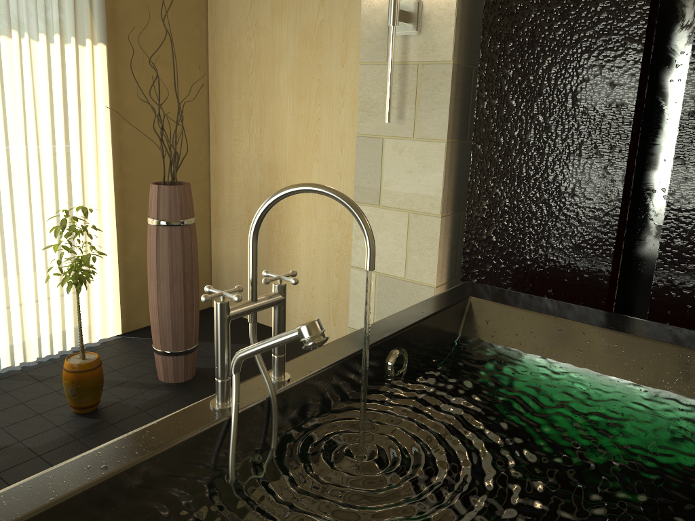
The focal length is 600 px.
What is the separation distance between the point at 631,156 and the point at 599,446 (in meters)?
1.14

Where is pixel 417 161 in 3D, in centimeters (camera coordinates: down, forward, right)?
(-38, 255, 30)

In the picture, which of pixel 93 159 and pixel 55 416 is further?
pixel 93 159

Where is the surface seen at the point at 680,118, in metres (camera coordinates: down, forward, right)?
(-0.43, 1.95, 1.08)

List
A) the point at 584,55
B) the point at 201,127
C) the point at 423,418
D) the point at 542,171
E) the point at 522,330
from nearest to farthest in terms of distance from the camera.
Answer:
the point at 423,418 → the point at 522,330 → the point at 584,55 → the point at 542,171 → the point at 201,127

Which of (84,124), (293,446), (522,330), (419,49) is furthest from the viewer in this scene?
(84,124)

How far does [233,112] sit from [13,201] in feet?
4.35

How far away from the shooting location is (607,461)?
1293mm

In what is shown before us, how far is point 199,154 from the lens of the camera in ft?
12.4

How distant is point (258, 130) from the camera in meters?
3.54

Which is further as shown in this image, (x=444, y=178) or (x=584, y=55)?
(x=444, y=178)

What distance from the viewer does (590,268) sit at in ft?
7.23

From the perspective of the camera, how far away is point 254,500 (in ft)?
3.70

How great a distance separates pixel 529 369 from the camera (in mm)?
1741

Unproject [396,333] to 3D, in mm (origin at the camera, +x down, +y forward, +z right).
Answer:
(228, 1672, 137)

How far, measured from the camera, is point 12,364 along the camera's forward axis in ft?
9.92

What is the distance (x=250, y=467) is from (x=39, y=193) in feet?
7.66

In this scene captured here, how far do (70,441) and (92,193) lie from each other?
1.36 metres

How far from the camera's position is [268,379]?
1273mm

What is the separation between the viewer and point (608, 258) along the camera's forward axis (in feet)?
7.09

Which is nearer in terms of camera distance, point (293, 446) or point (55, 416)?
point (293, 446)

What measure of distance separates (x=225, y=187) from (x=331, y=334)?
116 cm

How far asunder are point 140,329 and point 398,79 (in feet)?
7.15
